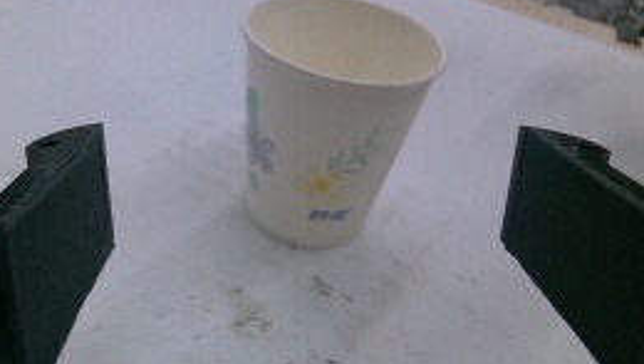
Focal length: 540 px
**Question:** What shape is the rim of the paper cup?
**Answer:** The rim of the paper cup is round.

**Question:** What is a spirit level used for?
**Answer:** A spirit level is used to check whether a surface is level or upright.

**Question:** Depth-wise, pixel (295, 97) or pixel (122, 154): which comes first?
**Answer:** pixel (295, 97)

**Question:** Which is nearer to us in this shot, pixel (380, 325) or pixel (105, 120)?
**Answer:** It looks like pixel (380, 325) is nearer.

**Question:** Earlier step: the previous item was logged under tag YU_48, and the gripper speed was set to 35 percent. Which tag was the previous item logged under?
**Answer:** YU_48

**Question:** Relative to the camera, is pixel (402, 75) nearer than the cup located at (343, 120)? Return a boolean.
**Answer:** False

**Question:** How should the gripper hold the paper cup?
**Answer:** Gently, so it isn't crushed.

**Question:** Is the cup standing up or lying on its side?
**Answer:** The cup is standing upright.

